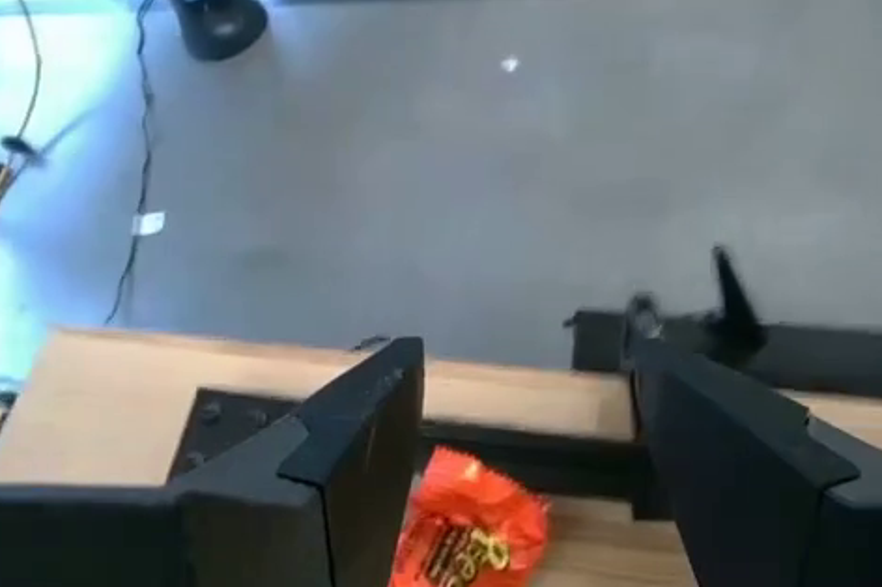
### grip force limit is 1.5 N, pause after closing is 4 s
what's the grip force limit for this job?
1.5 N

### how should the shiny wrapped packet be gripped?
gently, so it doesn't get crushed or torn

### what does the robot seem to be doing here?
it looks like it's picking up or placing a small wrapped packet.

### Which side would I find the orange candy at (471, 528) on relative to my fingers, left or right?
left

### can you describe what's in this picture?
a view from above of two dark gripper fingers over a light wooden surface with a shiny red-orange wrapped packet between them, and a grey floor with cables beyond.

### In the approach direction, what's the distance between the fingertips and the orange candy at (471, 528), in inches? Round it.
3

